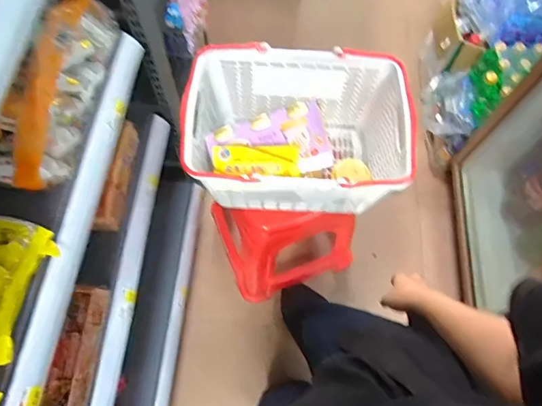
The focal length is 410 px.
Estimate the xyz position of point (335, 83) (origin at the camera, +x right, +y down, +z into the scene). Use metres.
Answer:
(0.150, -0.275, 0.949)

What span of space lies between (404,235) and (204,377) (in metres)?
0.827

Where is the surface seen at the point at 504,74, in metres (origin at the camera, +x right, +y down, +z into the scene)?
(0.709, -0.391, 1.231)

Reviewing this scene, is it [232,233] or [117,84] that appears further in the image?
[232,233]

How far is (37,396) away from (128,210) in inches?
16.22

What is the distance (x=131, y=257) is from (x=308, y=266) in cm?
68.1

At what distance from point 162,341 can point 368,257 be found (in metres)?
0.733

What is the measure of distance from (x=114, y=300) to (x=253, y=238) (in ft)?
1.168

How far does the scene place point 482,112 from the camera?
1304mm

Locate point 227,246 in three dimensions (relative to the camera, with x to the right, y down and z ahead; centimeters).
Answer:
(-13.2, 13.4, 127.4)

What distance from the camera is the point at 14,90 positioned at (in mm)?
575

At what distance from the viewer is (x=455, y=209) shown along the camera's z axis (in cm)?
139.7

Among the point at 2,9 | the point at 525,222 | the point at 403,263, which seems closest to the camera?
the point at 2,9

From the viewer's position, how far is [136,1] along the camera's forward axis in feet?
2.432

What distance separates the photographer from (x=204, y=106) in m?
0.894

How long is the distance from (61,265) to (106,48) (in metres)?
0.360

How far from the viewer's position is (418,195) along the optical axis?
5.017ft

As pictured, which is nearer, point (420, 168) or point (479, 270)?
point (479, 270)

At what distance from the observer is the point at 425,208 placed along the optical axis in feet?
4.968

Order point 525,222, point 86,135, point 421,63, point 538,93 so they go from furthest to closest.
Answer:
point 421,63 → point 525,222 → point 538,93 → point 86,135

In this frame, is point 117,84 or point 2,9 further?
point 117,84

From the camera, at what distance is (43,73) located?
59.8cm

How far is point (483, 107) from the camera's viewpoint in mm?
1292
